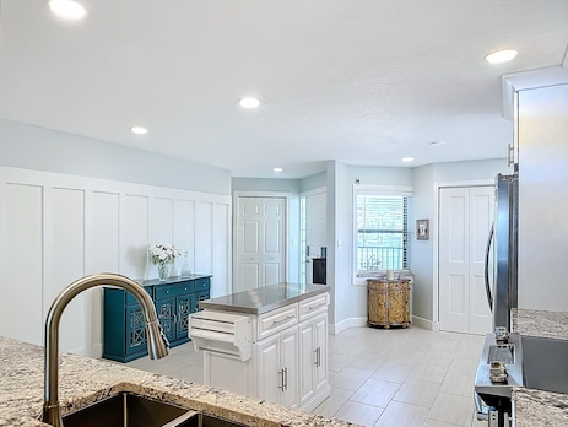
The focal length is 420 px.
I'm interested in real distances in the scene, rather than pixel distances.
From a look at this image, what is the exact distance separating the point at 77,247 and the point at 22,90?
1898 mm

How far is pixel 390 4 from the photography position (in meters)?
1.96

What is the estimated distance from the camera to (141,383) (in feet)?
4.05

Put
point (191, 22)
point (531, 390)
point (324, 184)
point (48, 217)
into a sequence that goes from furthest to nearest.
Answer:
1. point (324, 184)
2. point (48, 217)
3. point (191, 22)
4. point (531, 390)

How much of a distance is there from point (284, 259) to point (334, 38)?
5824mm

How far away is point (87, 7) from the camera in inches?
74.4

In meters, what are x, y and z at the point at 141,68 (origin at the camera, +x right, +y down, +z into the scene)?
(-0.88, -0.89, 2.60)

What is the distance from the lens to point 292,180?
800 cm

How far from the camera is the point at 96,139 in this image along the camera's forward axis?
14.9 ft

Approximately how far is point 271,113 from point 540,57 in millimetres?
1892

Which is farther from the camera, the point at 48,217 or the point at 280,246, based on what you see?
the point at 280,246

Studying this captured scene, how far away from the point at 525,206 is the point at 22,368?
2873 mm

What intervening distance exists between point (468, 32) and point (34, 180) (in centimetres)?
377

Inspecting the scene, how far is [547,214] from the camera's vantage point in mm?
2765

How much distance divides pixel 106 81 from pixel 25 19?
2.81 feet

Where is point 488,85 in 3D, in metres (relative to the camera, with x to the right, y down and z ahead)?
(1.39, -0.87, 3.04)

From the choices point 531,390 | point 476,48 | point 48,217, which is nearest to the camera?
point 531,390

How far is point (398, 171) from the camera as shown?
6.66m

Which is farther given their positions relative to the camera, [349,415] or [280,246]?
[280,246]

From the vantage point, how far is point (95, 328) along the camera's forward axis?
4.48m

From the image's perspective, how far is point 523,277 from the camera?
2787 mm

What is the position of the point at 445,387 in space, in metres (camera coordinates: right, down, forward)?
(1.46, 1.58, 3.89)
